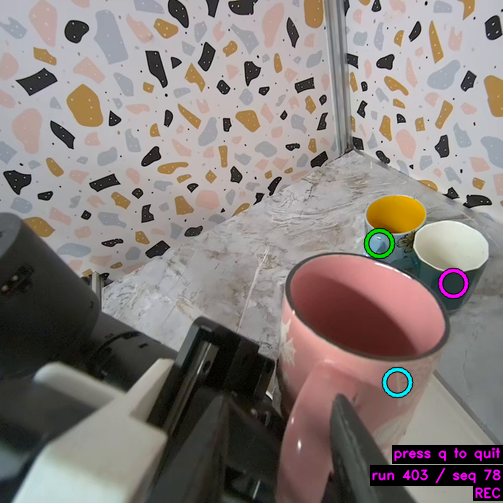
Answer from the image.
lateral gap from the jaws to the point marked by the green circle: 145 mm to the right
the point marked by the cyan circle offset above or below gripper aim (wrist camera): 6 mm up
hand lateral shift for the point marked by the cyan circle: 41 mm to the right
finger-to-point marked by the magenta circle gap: 331 mm
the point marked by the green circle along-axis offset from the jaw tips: 296 mm
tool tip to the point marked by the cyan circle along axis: 5 mm
